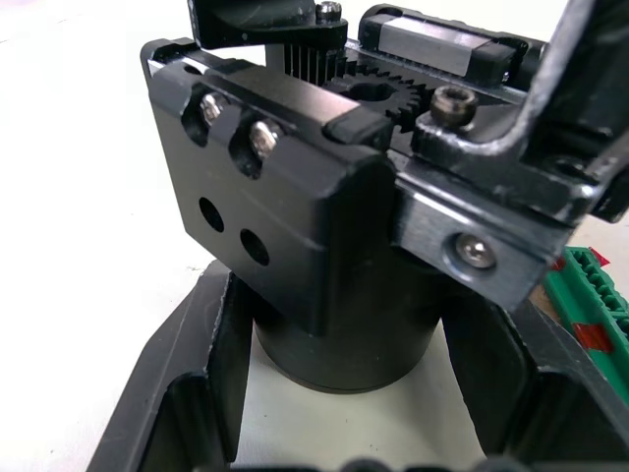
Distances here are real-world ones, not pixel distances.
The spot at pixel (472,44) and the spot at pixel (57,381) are 4 inches apart.
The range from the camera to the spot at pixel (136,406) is 2 inches.
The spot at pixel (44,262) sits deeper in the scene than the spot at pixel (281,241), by 2 inches.
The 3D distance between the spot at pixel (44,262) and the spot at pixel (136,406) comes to 3 inches.
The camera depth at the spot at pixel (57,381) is 3 inches.
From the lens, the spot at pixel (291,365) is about 3 inches away.
